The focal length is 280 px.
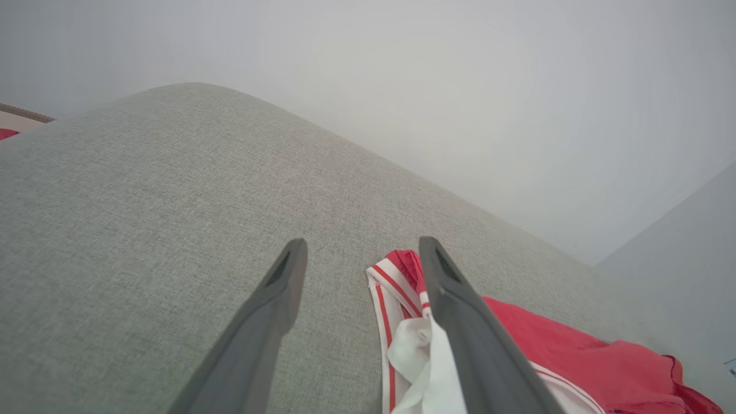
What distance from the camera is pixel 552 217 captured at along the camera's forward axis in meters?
0.68

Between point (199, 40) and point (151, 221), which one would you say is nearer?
point (151, 221)

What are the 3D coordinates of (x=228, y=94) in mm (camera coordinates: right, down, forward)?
(-195, -143, 390)

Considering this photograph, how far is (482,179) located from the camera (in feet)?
2.11

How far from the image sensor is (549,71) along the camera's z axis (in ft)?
1.65

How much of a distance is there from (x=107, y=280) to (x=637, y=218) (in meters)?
0.93

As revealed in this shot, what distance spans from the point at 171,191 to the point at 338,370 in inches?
6.88

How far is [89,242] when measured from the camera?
0.16 m

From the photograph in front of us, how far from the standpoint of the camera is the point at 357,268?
0.22 meters

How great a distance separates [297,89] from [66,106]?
23.89 inches

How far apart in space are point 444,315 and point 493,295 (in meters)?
0.21

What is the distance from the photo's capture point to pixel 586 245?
0.71m

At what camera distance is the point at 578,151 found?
0.58 meters

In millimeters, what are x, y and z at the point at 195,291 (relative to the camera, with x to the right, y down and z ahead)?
(-102, 56, 164)

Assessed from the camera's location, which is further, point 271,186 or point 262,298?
point 271,186

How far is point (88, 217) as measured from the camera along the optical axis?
0.17m

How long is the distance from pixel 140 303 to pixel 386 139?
528 mm

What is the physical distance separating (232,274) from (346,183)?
158 millimetres

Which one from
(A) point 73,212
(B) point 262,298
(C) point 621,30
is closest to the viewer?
(B) point 262,298

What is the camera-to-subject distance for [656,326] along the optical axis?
1.132ft

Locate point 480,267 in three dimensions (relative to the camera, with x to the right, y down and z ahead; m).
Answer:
(0.112, 0.071, 0.285)

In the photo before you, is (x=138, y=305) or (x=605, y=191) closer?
(x=138, y=305)

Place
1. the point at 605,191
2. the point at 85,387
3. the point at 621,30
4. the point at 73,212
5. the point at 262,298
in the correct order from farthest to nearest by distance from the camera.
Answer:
the point at 605,191 → the point at 621,30 → the point at 73,212 → the point at 85,387 → the point at 262,298
